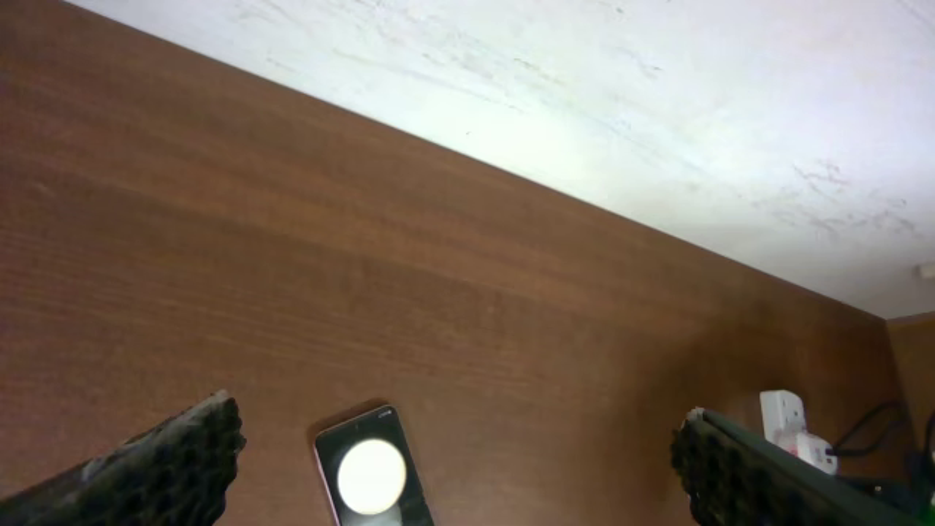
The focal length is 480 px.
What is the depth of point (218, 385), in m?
0.357
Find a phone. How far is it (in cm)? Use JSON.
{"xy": [361, 447], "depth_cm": 38.5}
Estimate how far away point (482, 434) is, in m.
0.444
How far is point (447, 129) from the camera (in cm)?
50.1
